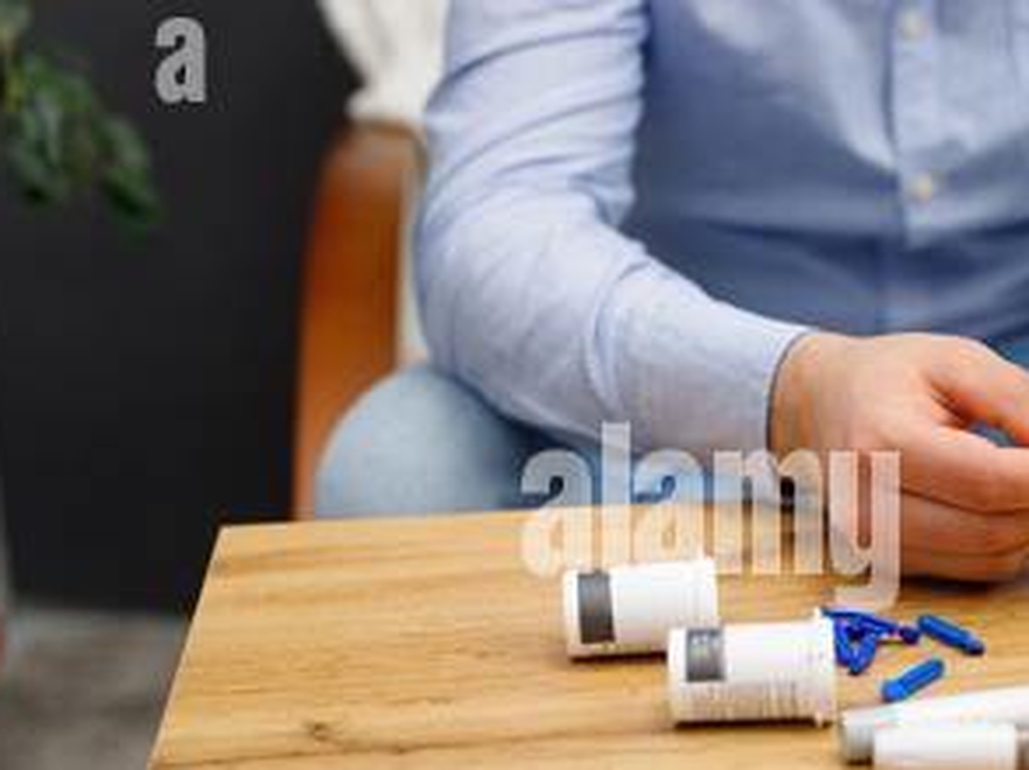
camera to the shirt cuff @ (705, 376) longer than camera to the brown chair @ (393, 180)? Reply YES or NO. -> NO
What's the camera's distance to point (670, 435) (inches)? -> 43.9 inches
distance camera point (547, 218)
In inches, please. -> 45.4 inches
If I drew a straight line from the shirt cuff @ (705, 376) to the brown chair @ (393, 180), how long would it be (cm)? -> 48.8 centimeters
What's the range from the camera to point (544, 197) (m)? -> 1.173 meters
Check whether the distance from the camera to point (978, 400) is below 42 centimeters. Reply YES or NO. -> NO
